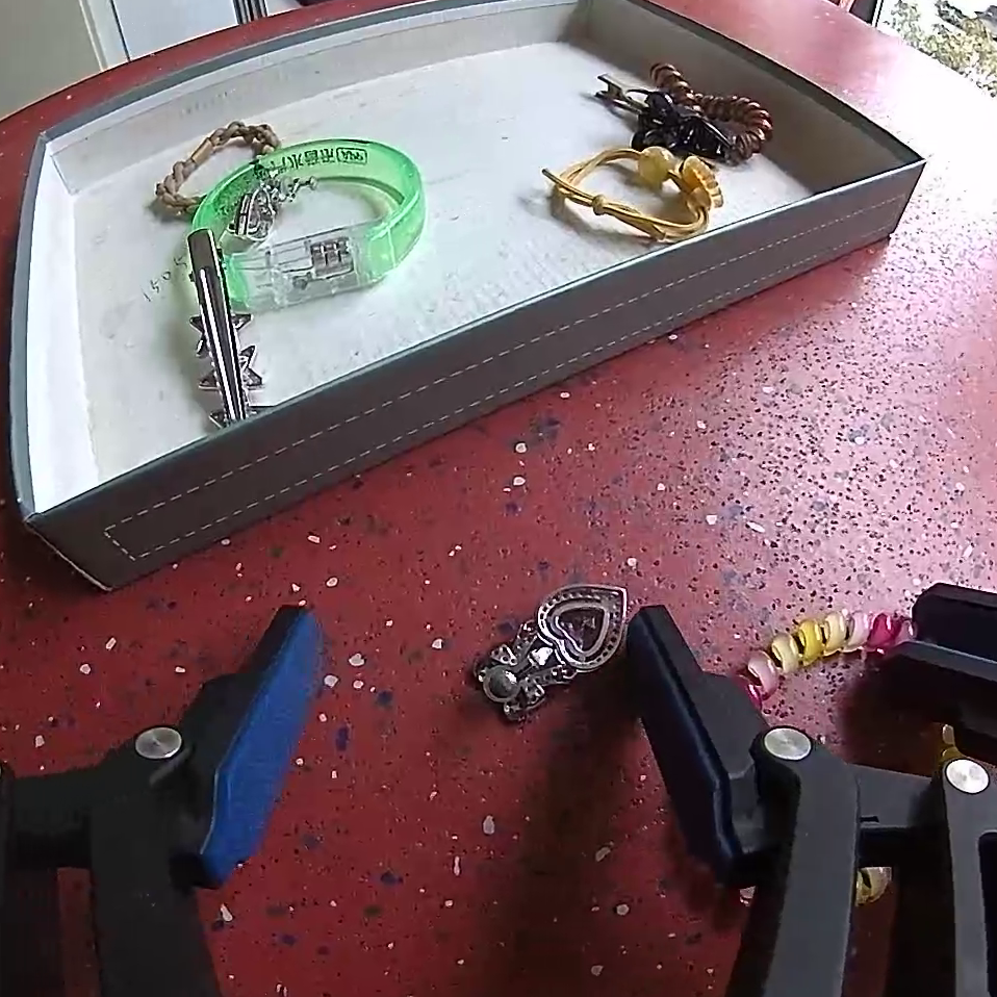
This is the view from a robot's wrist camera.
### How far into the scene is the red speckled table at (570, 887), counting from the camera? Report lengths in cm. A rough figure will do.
10

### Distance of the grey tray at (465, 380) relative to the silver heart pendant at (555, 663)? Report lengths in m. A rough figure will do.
0.06

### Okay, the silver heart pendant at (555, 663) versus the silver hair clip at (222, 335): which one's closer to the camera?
silver heart pendant

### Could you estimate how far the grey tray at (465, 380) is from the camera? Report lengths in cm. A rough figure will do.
14

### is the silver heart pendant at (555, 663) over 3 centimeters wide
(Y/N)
N

